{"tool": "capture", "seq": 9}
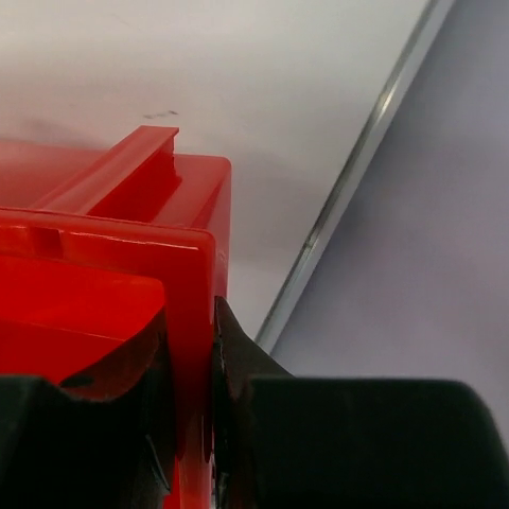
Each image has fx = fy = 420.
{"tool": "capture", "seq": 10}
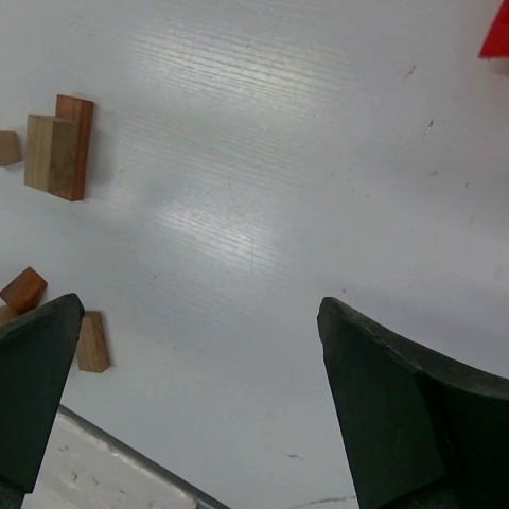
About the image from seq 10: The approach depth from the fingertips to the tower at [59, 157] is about 19.9cm.
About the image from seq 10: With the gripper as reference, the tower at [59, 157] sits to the left.
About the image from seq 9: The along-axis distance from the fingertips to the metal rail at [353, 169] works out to 13.7cm.
